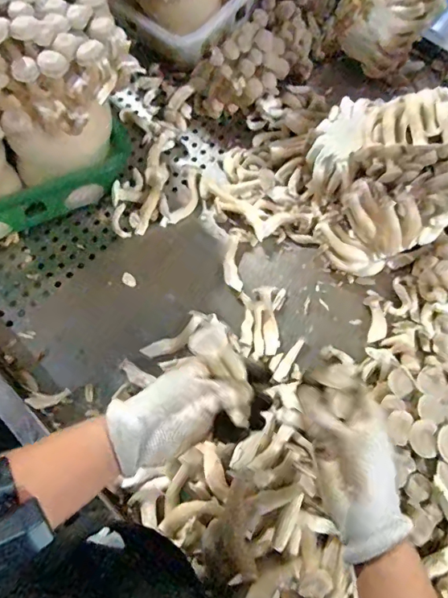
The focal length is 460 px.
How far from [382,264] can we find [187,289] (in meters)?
0.270

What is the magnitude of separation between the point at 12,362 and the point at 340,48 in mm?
720

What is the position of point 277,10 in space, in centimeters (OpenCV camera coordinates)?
(9.1, -48.7, 75.6)

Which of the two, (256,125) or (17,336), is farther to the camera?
(256,125)

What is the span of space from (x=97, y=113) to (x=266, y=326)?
1.169 feet

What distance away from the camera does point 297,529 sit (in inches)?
19.19

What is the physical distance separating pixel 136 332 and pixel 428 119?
0.451 m

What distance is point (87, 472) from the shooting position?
0.375m

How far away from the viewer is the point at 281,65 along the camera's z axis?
714mm

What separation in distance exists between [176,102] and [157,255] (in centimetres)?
27.2

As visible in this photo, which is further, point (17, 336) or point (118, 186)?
point (118, 186)

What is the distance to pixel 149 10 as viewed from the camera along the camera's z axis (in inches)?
28.20

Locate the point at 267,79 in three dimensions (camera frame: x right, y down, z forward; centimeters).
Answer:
(6.6, -33.5, 68.8)

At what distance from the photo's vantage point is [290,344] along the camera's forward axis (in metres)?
0.603

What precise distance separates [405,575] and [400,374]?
0.734ft

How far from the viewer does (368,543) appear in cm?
32.6

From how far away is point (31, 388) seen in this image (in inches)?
23.44

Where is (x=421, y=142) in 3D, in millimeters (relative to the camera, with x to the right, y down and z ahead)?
(225, -179, 516)

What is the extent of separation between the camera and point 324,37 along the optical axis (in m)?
0.794

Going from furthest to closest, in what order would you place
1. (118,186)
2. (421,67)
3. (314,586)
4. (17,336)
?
(421,67) → (118,186) → (17,336) → (314,586)

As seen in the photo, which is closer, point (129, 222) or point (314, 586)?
point (314, 586)

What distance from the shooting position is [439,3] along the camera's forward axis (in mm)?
683

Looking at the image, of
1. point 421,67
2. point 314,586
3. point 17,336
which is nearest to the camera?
point 314,586
